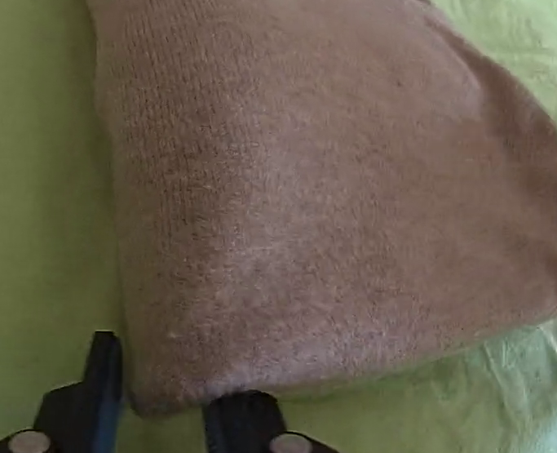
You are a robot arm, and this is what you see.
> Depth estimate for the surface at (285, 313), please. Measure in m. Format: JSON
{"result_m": 0.127}
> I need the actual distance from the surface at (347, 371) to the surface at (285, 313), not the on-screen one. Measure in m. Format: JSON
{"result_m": 0.028}
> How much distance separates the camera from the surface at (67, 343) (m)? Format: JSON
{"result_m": 0.127}
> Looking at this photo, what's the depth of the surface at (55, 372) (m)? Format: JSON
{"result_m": 0.121}
